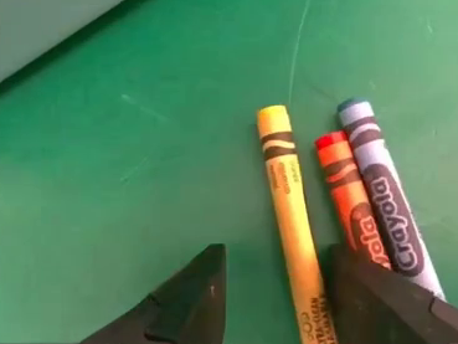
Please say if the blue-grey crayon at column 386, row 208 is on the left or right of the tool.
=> right
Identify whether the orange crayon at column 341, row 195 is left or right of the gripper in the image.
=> right
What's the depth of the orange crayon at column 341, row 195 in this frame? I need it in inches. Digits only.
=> 3.9
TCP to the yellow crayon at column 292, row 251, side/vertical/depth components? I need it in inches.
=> right: 0.1, up: 0.3 and back: 0.3
